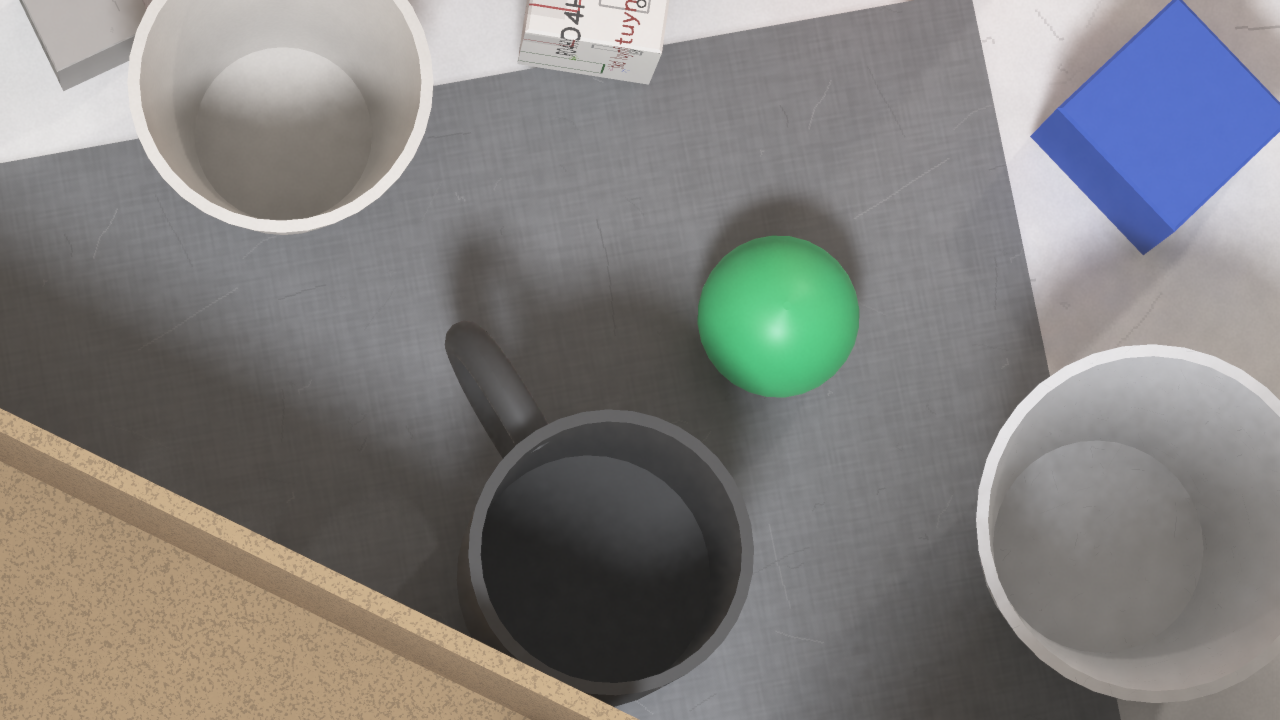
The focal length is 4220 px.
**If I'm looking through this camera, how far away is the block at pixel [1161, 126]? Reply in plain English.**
Close to 110.8 cm.

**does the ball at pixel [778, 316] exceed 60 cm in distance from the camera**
yes

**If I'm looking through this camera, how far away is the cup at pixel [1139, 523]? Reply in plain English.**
Looks like 113.6 cm.

